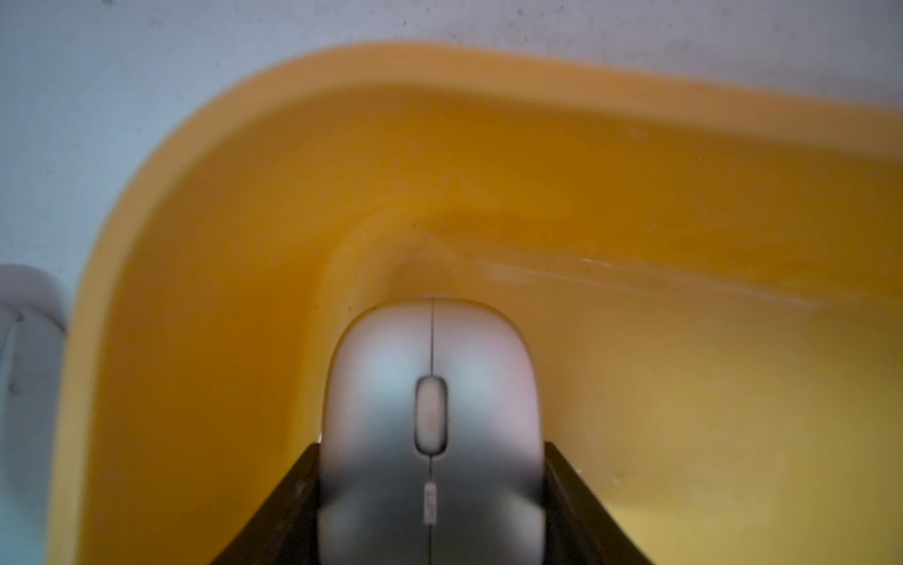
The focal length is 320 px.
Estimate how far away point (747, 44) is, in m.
0.10
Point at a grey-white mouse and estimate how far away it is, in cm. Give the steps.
Pixel: (431, 446)
Edge pixels: (322, 431), (541, 431)
Span in pixels = 541 - 322 = 219 px
True span ~ 5.4 cm
Depth = focal length * true span / span in pixels = 320 * 5.4 / 219 = 7.9 cm
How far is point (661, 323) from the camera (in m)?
0.10
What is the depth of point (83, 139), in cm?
12.0
